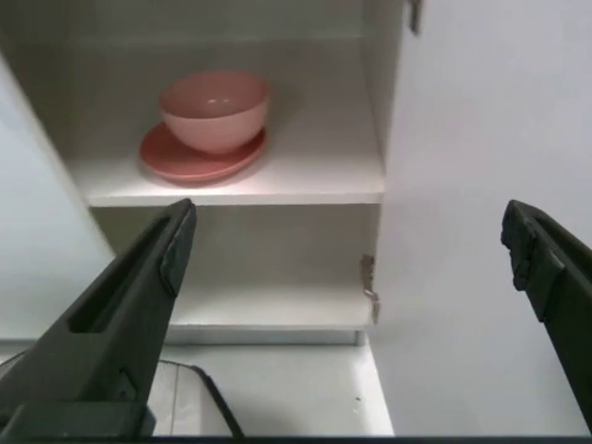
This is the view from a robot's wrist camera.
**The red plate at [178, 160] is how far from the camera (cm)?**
52.1 centimetres.

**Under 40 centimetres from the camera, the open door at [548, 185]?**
Yes.

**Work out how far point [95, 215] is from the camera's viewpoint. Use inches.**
24.8 inches.

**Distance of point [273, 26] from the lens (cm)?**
81.3 centimetres.

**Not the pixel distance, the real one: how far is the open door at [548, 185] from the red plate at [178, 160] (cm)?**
43.5 centimetres.

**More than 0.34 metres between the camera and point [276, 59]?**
Yes.

